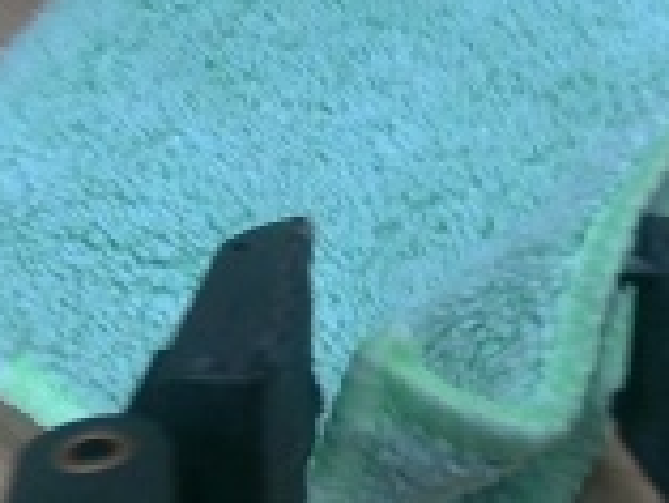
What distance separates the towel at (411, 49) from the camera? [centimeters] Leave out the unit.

16.6

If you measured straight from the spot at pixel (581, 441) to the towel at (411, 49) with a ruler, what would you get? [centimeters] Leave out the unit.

8.9

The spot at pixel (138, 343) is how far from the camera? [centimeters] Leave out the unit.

13.3

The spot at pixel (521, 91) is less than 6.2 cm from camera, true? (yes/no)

No

